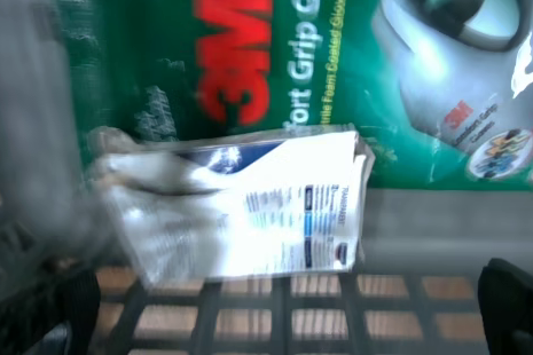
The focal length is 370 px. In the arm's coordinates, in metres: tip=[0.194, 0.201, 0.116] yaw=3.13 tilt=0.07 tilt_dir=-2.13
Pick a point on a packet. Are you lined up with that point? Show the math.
Packet: at (210, 38)
Where the gripper would land: (284, 168)
Offset right in the picture ≈ -0.032 m
Offset up in the picture ≈ 0.051 m
Picture right, in the arm's axes = (cos(yaw), sin(yaw)) = (cos(3.13), sin(3.13)) = (-1.000, 0.012)
Picture up, in the arm's axes = (-sin(yaw), cos(yaw)) = (-0.012, -1.000)
Move = offset right × picture right + offset up × picture up = -0.032 × (-1.000, 0.012) + 0.051 × (-0.012, -1.000) = (0.031, -0.051) m
Goal = tip + move = (0.194, 0.201) + (0.031, -0.051) = (0.225, 0.150) m
Length of the move = √(0.031² + (-0.051)²) = 0.060 m
Lined up (within 0.02 m)? 0.060 ≥ 0.02, so no
